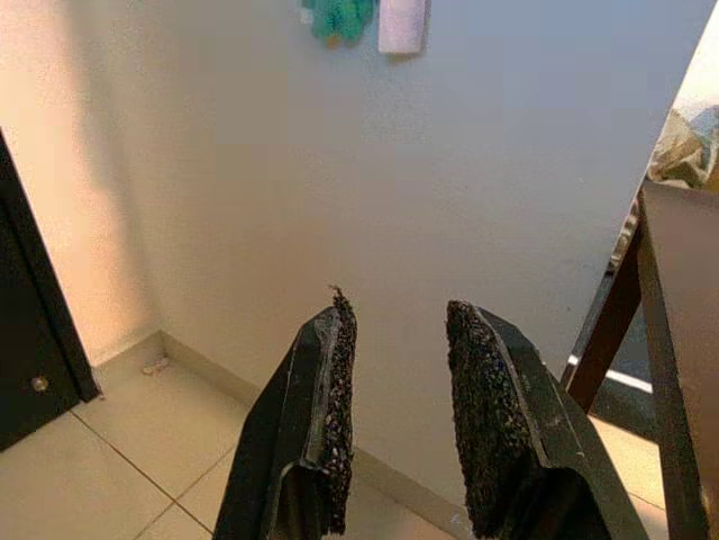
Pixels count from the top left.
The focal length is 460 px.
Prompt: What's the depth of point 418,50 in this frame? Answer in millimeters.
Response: 493 mm

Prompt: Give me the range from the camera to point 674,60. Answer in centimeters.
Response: 38.8 cm

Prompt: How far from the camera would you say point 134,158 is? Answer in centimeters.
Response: 84.5 cm

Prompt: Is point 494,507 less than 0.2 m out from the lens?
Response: yep

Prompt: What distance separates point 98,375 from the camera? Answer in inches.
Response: 42.3 in

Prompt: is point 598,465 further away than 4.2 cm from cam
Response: yep

